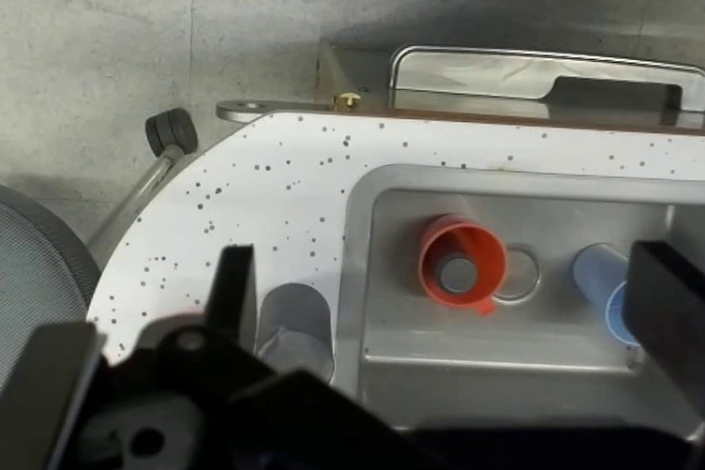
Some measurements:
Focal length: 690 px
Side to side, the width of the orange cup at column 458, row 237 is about 5.7 centimeters.
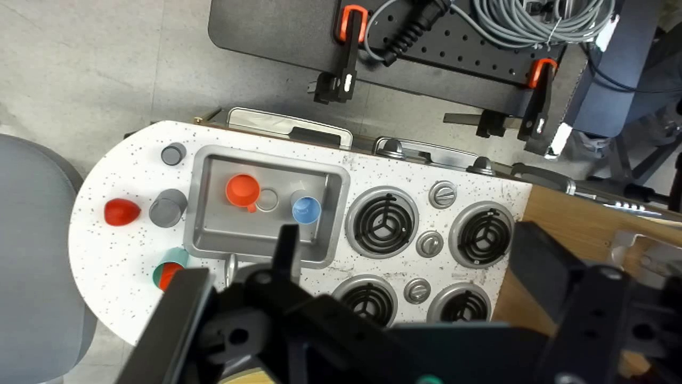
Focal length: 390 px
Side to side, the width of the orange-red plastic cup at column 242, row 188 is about 5.6 centimeters.
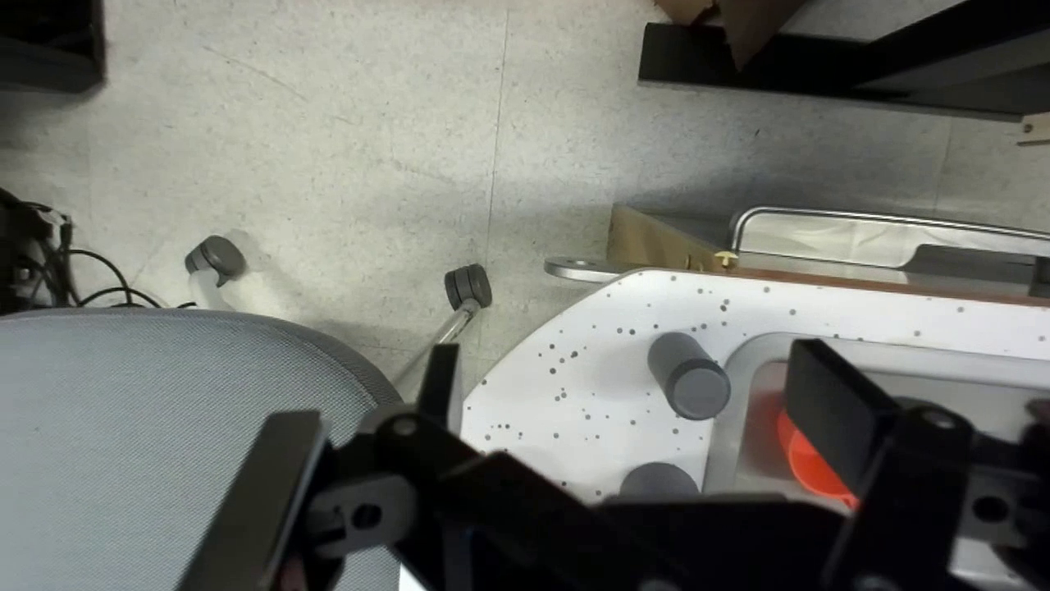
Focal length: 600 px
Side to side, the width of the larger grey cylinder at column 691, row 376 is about 2.5 centimeters.
